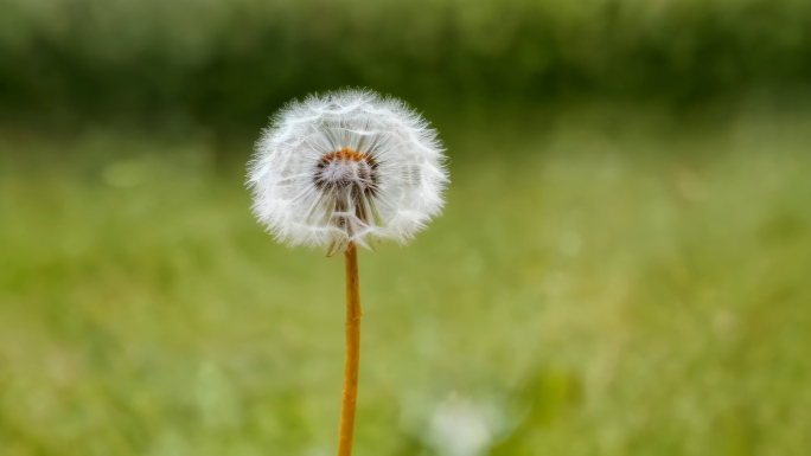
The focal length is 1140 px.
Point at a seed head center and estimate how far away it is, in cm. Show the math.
Pixel: (346, 171)
Endpoints: (315, 169), (376, 172)
Size in pixels = √((376 − 315)² + (172 − 169)²) = 61 px
True size ≈ 1.4 cm
Distance from the camera = focal length × true size ÷ size in pixels = 1140 × 1.4 ÷ 61 = 26.2 cm
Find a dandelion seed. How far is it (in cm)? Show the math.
Pixel: (347, 173)
Endpoints: (248, 180), (442, 166)
Size in pixels = √((442 − 248)² + (180 − 166)²) = 195 px
True size ≈ 4.5 cm
Distance from the camera = focal length × true size ÷ size in pixels = 1140 × 4.5 ÷ 195 = 26.3 cm
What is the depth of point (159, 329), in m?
0.349
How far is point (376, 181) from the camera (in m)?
0.262
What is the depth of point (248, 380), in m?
0.343
